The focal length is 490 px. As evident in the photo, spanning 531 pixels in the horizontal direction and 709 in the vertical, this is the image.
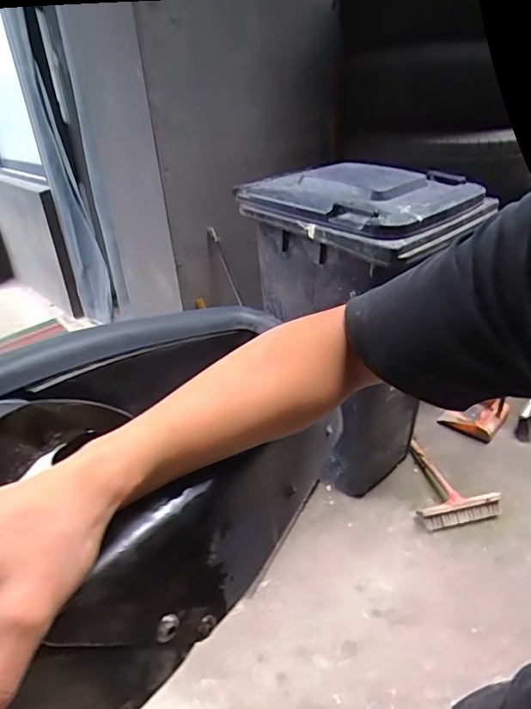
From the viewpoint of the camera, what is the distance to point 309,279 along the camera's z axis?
1.44 meters

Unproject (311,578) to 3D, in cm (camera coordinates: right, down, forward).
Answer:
(13.9, 67.4, 146.8)

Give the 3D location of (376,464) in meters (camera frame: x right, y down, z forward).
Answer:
(0.388, 0.382, 1.699)

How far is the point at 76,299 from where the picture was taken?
9.026ft

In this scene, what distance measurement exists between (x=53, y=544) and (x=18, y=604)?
1.10 inches

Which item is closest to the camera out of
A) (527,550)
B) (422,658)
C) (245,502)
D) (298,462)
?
(245,502)

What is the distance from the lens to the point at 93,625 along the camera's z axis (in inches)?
10.13

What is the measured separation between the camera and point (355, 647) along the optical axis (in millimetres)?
1304

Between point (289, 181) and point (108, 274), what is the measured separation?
1.55 m

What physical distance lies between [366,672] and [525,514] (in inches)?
28.66

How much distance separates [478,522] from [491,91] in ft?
4.52

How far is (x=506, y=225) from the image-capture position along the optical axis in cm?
29.7

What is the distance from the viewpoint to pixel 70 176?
2.33 m

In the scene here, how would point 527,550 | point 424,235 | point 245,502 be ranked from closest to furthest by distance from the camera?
point 245,502 < point 424,235 < point 527,550

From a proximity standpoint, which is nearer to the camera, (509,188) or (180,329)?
(180,329)

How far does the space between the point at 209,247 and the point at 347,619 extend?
4.444 ft

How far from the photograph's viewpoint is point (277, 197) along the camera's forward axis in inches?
52.55

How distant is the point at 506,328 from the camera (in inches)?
11.89

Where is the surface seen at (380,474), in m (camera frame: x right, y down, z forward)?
(0.408, 0.426, 1.731)

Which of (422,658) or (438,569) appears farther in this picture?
(438,569)

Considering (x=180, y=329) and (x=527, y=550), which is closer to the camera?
(x=180, y=329)

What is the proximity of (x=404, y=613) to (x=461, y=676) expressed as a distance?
19.9 centimetres

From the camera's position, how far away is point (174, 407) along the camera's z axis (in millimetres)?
303
